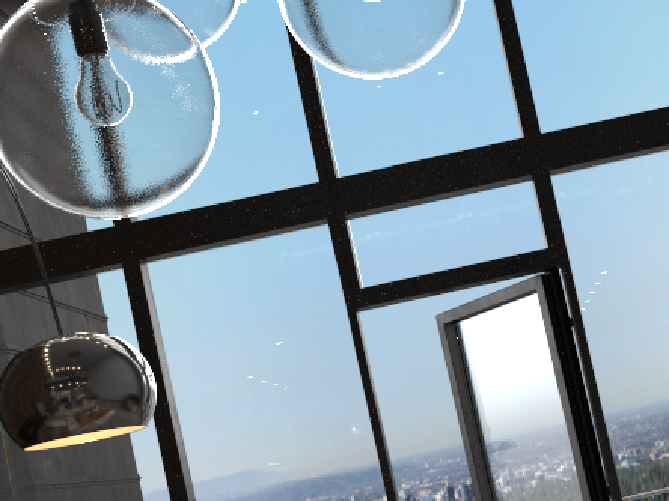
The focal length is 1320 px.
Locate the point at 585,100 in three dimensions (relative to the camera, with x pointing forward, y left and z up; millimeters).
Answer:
(5514, -1047, 628)

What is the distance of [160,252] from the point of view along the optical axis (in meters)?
5.53

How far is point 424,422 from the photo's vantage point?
74.3 ft

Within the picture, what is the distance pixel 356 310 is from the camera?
5420 millimetres

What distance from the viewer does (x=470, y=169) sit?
17.8 feet

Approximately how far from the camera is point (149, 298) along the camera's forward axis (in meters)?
5.56

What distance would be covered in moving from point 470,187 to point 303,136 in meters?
0.75

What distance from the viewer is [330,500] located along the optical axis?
5395mm

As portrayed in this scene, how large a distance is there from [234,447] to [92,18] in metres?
4.27

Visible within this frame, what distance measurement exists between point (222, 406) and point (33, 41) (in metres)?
4.26

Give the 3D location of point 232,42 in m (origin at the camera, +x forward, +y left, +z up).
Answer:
(5.74, 0.41, 0.86)

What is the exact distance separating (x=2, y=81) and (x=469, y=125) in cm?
432

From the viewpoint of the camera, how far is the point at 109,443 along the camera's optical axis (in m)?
5.54

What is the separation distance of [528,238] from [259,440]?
4.56 feet

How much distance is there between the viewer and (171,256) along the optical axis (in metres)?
5.61

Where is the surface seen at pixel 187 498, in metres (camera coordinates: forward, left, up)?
(5.36, 0.59, -1.01)

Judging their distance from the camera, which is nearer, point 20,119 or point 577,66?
point 20,119

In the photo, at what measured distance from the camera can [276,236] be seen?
220 inches

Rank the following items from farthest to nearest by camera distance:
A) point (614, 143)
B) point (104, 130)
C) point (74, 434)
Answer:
point (614, 143)
point (74, 434)
point (104, 130)

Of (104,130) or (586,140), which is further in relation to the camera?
(586,140)

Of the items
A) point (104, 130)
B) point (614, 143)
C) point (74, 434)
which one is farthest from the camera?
point (614, 143)

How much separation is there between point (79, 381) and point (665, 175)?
3376mm
